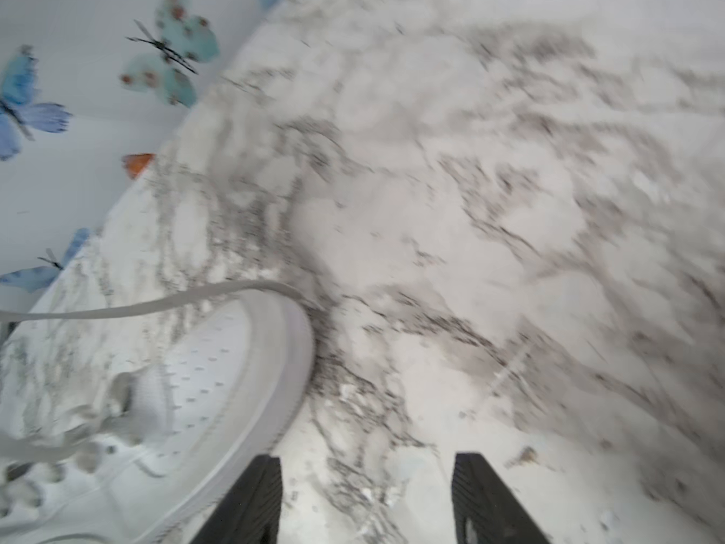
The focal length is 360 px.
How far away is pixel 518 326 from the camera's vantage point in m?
0.18

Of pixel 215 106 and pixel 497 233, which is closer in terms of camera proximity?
pixel 497 233

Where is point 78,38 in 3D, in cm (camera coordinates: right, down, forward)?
(-36.3, -27.7, 45.5)

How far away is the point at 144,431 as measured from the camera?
177mm

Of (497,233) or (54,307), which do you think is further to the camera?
(54,307)

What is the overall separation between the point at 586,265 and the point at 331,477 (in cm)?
16.2

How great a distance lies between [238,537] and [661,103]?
24.3 centimetres

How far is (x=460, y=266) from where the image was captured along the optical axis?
0.667 feet

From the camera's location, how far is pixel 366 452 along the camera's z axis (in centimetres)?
18.9

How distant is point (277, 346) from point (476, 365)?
0.343 ft

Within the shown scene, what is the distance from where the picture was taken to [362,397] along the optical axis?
20.2 centimetres

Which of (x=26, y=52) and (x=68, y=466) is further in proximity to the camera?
(x=26, y=52)

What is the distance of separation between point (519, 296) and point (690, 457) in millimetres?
81

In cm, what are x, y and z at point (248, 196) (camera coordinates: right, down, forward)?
(-10.8, -6.6, 34.1)

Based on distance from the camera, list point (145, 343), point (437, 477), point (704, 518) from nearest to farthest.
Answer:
point (704, 518), point (437, 477), point (145, 343)

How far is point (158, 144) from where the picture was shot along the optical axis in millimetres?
562

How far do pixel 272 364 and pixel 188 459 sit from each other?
5.9 centimetres

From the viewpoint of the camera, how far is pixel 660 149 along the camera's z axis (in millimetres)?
176

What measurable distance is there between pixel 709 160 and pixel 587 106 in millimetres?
63

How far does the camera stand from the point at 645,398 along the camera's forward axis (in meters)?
0.14

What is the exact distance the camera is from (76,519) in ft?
0.56

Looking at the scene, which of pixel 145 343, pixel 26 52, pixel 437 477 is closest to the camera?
pixel 437 477

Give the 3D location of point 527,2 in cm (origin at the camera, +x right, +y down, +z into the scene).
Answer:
(11.6, -17.7, 25.7)
